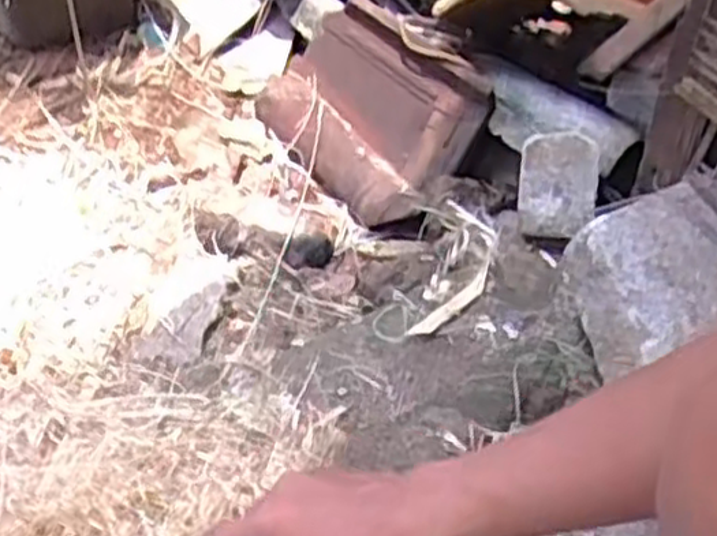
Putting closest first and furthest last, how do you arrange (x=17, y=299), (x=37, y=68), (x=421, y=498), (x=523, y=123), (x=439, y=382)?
(x=421, y=498), (x=439, y=382), (x=17, y=299), (x=523, y=123), (x=37, y=68)

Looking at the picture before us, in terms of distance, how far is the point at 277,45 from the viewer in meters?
1.23

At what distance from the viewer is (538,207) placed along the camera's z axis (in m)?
0.95

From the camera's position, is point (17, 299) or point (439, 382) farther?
point (17, 299)

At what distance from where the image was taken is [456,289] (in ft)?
2.96

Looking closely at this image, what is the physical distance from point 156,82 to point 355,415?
592 millimetres

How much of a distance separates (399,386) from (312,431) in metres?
0.11

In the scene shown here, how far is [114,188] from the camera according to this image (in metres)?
1.06

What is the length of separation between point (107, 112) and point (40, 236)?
0.23 m

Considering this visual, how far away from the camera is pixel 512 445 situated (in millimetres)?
508

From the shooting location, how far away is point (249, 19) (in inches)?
49.01

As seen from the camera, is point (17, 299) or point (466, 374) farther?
point (17, 299)

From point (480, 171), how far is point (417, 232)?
10.0 cm

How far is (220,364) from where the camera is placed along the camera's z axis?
0.87 m

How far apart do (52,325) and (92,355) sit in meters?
0.05

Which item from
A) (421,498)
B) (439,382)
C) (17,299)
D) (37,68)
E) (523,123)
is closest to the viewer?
(421,498)

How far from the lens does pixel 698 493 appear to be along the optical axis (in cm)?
22.8

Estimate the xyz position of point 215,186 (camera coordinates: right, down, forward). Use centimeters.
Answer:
(-16.3, -9.3, 107.2)

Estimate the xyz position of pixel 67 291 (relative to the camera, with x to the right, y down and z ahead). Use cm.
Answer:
(-28.9, 2.3, 94.0)

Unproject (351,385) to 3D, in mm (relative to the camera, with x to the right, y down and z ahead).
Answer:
(-6, 103, 831)

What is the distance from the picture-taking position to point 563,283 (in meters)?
0.89

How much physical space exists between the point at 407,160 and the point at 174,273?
11.38 inches

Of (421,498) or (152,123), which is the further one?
(152,123)
